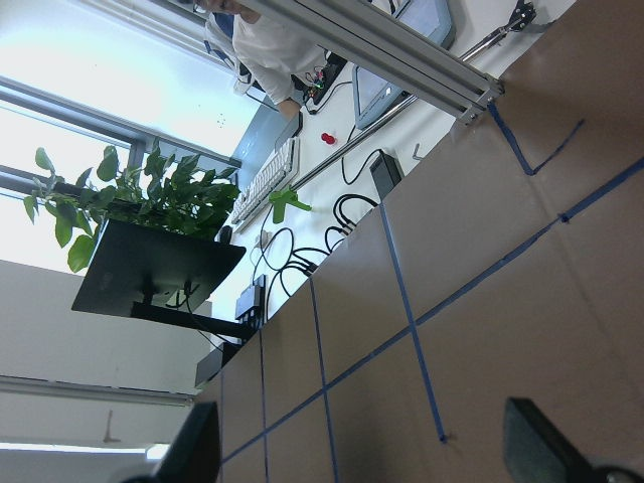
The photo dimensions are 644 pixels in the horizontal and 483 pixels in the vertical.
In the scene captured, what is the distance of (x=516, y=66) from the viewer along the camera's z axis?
61.0cm

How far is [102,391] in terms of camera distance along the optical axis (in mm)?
1278

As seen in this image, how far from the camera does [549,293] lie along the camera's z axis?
19.40 inches

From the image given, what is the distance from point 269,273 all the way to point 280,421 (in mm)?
485

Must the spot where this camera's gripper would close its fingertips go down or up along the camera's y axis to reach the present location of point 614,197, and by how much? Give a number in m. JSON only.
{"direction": "up", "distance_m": 0.101}

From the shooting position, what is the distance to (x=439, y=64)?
573 mm

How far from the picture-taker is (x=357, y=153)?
1.058m

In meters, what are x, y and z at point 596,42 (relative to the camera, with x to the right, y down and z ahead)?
(0.303, -0.222, 0.519)

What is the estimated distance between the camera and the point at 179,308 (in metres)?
1.295

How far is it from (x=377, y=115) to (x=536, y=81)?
0.435m

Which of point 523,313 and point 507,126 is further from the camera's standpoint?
point 507,126

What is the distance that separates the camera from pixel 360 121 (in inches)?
40.56

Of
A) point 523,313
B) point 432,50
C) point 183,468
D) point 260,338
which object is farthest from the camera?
point 260,338

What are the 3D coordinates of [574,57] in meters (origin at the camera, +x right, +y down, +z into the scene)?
(0.289, -0.212, 0.538)

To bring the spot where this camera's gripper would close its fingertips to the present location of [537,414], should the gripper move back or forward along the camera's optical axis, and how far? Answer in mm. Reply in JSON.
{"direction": "back", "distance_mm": 28}

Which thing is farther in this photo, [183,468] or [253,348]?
[253,348]

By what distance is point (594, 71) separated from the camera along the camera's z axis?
0.512 metres

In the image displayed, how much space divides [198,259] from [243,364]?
10.96 inches

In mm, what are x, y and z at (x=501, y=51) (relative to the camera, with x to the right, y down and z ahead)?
(283, -302, 745)

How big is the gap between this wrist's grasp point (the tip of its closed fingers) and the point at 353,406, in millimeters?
605

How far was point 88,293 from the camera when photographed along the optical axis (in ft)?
3.958

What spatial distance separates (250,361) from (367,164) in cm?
53.4

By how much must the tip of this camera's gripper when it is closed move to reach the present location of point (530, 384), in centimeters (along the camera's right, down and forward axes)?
(20.3, 9.1, 32.5)

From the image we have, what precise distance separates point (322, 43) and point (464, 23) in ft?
1.450

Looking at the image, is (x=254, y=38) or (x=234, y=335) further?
(x=254, y=38)

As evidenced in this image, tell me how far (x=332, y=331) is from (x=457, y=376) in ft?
0.992

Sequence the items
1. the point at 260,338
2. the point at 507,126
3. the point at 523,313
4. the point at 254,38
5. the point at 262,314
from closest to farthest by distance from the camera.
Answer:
the point at 523,313
the point at 507,126
the point at 260,338
the point at 262,314
the point at 254,38
